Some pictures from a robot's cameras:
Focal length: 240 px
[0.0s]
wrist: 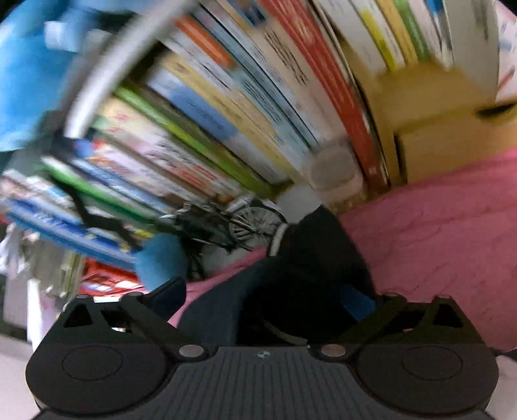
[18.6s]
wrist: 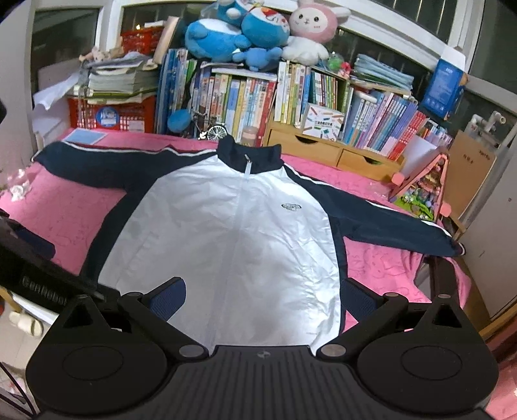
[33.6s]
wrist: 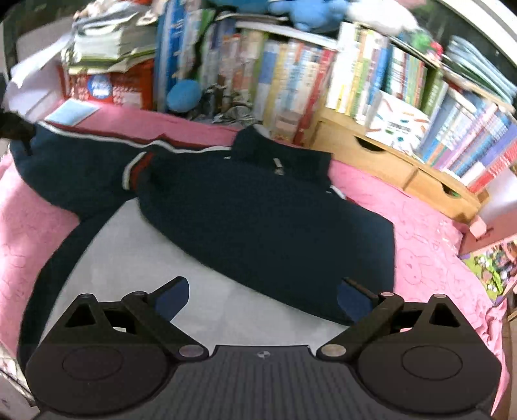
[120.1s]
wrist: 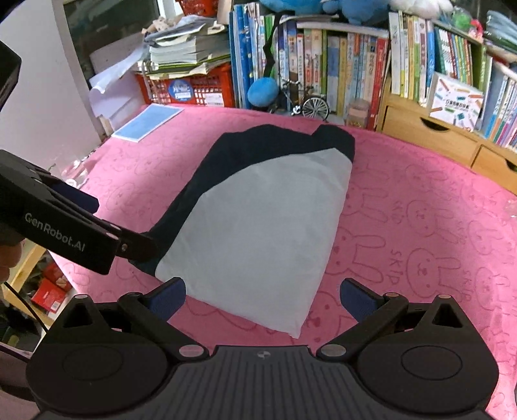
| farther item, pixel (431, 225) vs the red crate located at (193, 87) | red crate located at (193, 87) |
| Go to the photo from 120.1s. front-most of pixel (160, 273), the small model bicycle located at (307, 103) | pixel (160, 273) |
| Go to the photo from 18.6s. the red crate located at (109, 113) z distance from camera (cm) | 61 |
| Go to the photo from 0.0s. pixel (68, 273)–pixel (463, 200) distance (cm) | 50 |
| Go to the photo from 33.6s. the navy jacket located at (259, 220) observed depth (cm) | 32 |
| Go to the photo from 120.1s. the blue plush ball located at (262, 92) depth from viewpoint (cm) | 48 |
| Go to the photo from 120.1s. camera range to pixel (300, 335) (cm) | 24 |
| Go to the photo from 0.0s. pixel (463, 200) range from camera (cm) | 19 |
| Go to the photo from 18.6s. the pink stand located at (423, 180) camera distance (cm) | 59 |
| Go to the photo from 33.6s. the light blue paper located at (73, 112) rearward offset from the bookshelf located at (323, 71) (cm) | 7 |
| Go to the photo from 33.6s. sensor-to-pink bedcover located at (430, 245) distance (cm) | 40 |
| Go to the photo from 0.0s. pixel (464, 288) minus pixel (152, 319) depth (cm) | 10 |
